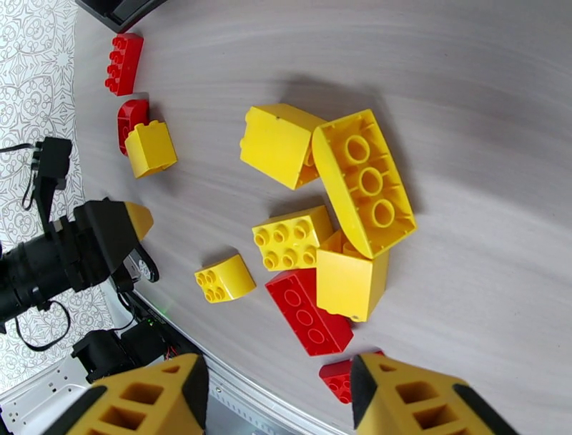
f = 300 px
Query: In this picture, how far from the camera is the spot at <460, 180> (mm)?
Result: 128
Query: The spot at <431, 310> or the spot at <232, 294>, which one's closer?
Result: spot at <431, 310>
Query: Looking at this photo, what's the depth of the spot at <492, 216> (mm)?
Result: 122
